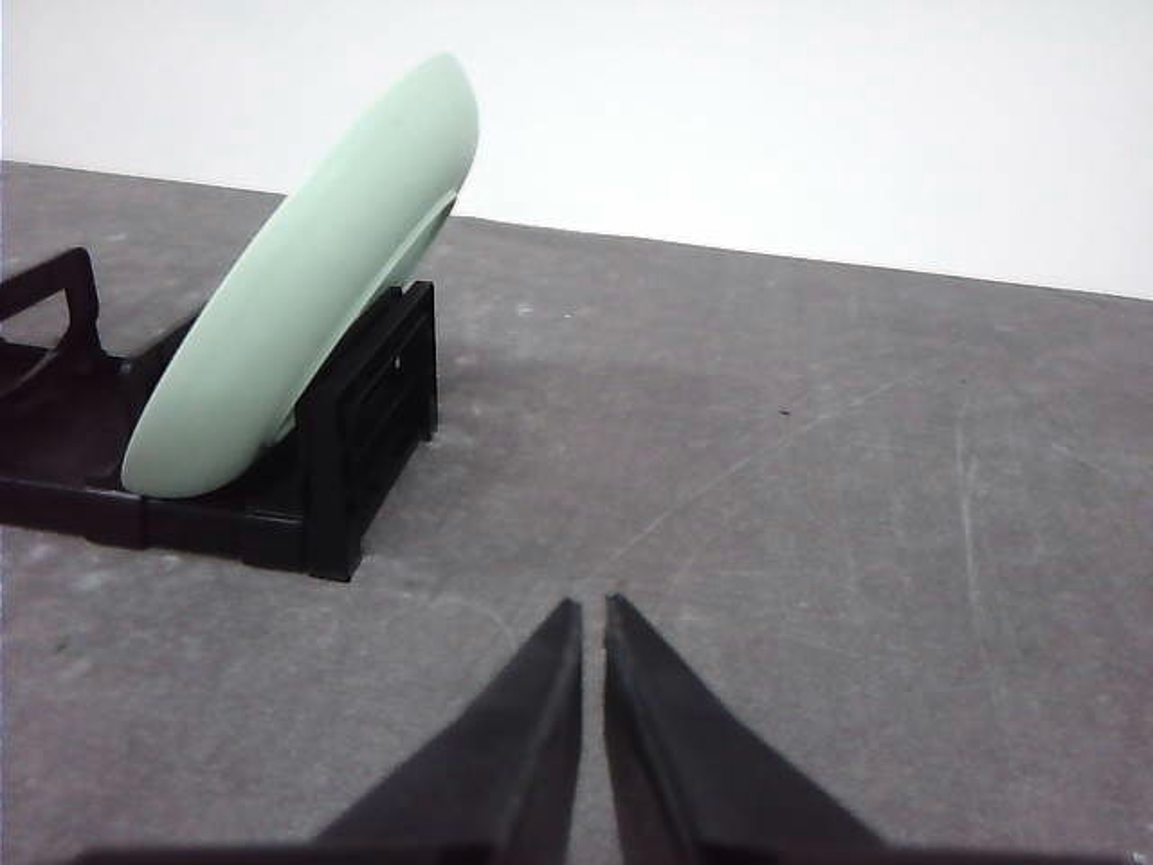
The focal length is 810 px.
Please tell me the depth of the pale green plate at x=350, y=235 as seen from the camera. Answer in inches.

9.1 inches

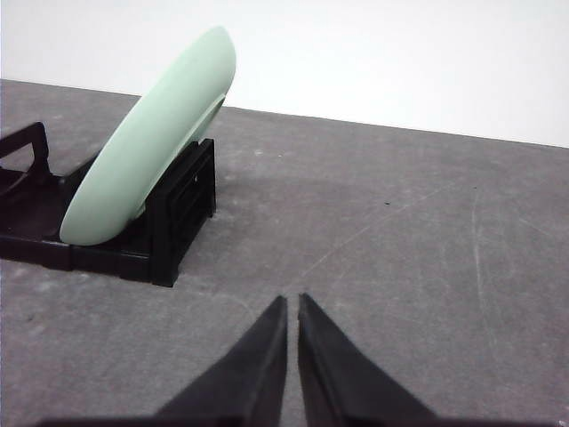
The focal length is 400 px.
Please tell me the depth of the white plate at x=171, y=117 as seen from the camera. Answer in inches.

9.1 inches

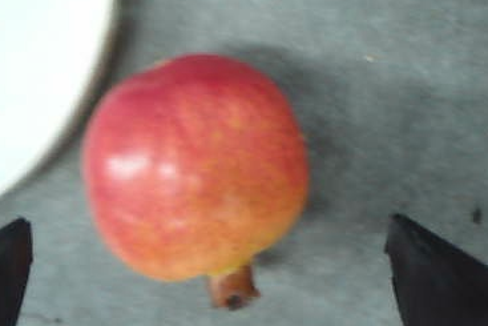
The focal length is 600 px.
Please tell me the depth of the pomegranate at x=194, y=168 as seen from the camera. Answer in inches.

6.9 inches

